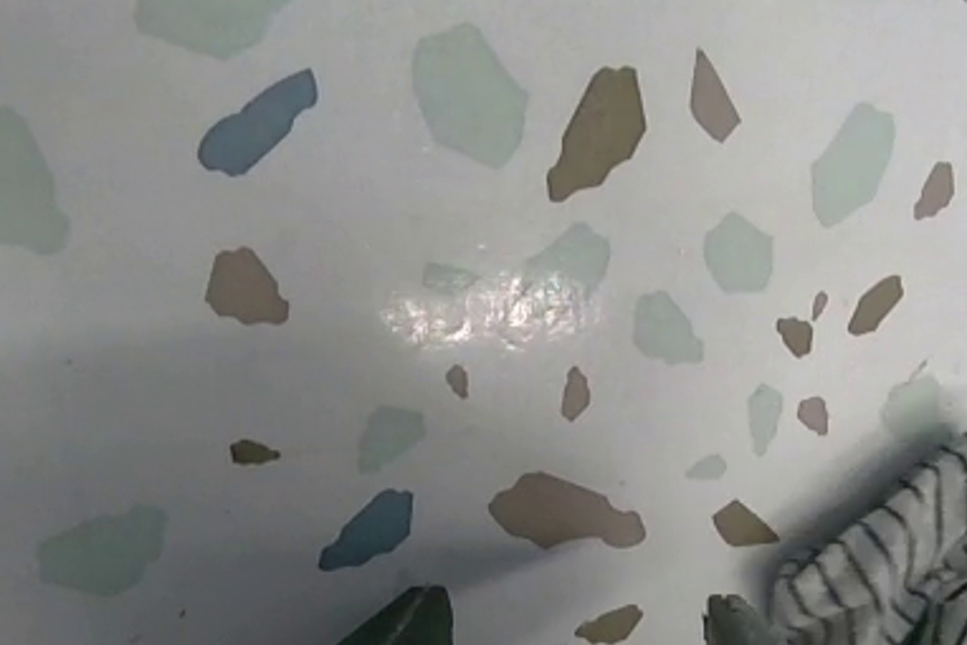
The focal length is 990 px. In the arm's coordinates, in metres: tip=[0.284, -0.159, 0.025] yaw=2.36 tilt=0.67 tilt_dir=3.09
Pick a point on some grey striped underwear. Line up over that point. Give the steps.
Grey striped underwear: at (922, 613)
Going straight down, the gripper lands at: (530, 566)
Error right in the picture ≈ 0.086 m
Error up in the picture ≈ -0.033 m
Picture right, in the arm's axes = (cos(yaw), sin(yaw)) = (cos(2.36), sin(2.36)) = (-0.710, 0.704)
Picture up, in the arm's axes = (-sin(yaw), cos(yaw)) = (-0.704, -0.710)
Move = error right * picture right + error up * picture up = 0.086 * (-0.710, 0.704) + (-0.033) * (-0.704, -0.710) = (-0.038, 0.084) m
New position = tip + move = (0.284, -0.159) + (-0.038, 0.084) = (0.246, -0.075) m
Length of the move = sqrt((-0.038)^2 + 0.084^2) = 0.092 m
Lined up before moving (within 0.02 m)? 0.092 >= 0.02, so no
